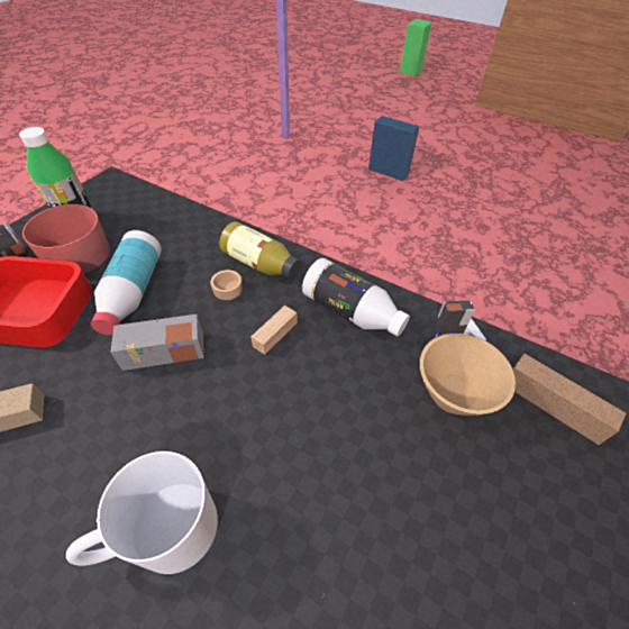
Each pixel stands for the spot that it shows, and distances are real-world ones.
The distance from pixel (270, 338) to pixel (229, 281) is 13 cm.
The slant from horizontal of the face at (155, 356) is 90°.
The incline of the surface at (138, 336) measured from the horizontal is 0°.
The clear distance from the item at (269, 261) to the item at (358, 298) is 3 cm.
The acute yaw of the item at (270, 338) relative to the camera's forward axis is 35°.
